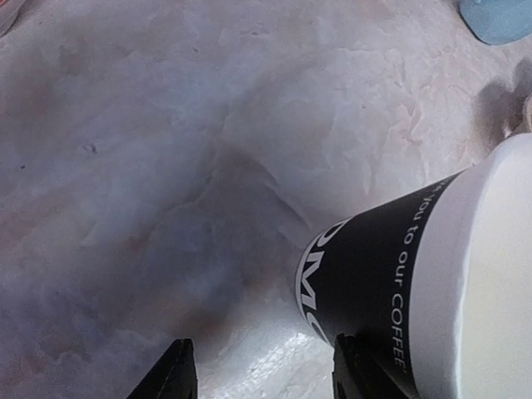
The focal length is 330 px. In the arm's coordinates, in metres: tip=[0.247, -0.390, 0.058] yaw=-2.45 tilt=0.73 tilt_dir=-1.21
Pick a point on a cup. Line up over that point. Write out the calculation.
Cup: at (441, 277)
Spot straight below the gripper: (232, 326)
Error right in the picture: about 0.020 m
Error up in the picture: about 0.024 m
Picture right, in the arm's axes = (cos(yaw), sin(yaw)) = (cos(-2.45), sin(-2.45)) = (-0.770, -0.638)
Picture up, in the arm's axes = (-sin(yaw), cos(yaw)) = (0.638, -0.770)
Move = error right * picture right + error up * picture up = 0.020 * (-0.770, -0.638) + 0.024 * (0.638, -0.770) = (0.000, -0.031) m
Goal = tip + move = (0.247, -0.390) + (0.000, -0.031) = (0.247, -0.421) m
Length of the move = sqrt(0.000^2 + (-0.031)^2) = 0.031 m
Lined up already (within 0.02 m)? 0.031 >= 0.02, so no
